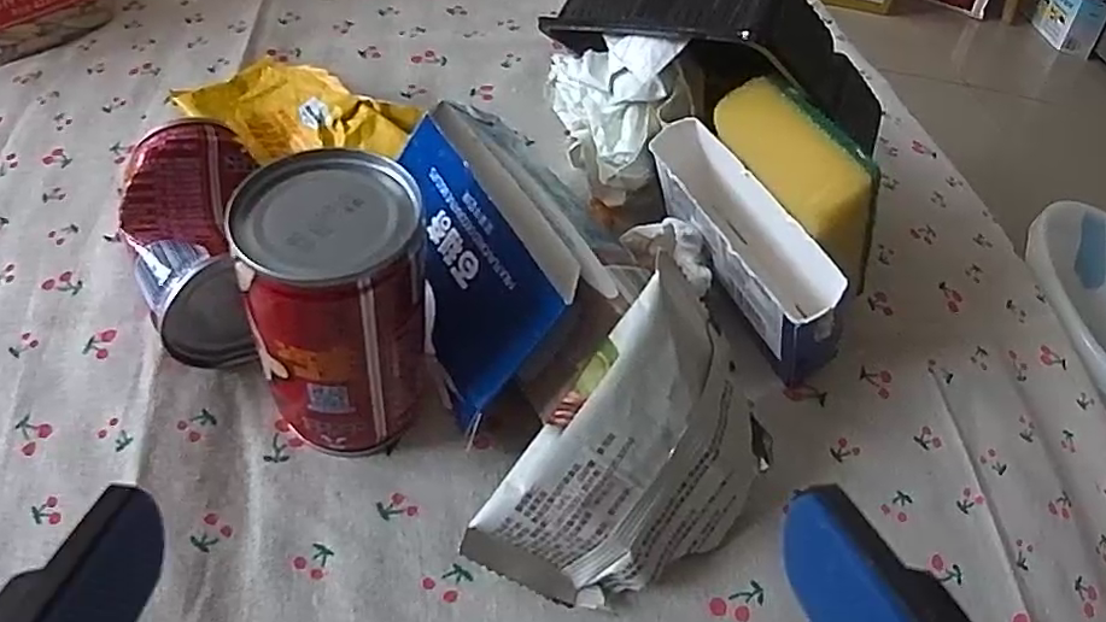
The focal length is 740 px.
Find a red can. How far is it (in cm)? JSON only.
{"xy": [323, 230], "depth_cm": 18.5}
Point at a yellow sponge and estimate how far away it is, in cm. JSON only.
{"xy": [786, 144], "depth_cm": 22.7}
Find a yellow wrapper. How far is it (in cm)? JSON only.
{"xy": [284, 111], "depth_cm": 32.6}
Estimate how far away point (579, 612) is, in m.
0.20
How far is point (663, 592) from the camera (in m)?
0.20
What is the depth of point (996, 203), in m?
0.85
